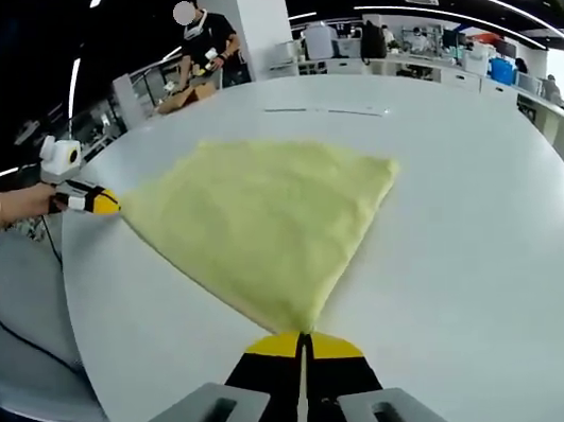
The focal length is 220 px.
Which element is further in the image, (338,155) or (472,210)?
(338,155)

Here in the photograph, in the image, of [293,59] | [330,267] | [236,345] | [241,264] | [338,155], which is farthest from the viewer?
[293,59]

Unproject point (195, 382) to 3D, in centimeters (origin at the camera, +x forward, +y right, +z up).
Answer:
(10.7, -6.0, -11.0)

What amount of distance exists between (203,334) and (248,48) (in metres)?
2.92

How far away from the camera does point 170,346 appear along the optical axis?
13.1 cm

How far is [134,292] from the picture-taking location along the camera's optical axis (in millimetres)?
178

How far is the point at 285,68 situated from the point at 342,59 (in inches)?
33.37

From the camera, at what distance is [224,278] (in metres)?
0.17

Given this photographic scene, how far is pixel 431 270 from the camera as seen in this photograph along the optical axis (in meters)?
0.13

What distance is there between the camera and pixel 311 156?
0.903 ft

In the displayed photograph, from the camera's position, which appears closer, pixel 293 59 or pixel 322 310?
pixel 322 310

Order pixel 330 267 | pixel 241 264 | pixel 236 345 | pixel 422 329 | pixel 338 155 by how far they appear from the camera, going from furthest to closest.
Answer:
1. pixel 338 155
2. pixel 241 264
3. pixel 330 267
4. pixel 236 345
5. pixel 422 329

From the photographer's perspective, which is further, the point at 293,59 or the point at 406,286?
the point at 293,59

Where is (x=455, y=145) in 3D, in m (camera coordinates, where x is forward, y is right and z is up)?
(0.254, 0.256, 0.105)

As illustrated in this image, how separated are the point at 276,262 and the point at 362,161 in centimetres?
15.9

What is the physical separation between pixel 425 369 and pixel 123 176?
647 mm

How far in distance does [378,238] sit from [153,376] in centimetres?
20.9

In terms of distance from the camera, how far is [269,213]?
0.676 ft

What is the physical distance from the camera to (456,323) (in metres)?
0.10

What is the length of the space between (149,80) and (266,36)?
3696 millimetres

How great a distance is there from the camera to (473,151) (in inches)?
9.31

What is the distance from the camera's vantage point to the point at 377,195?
19.7cm

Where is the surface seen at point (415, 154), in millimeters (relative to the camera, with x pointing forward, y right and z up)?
(251, 173, 78)
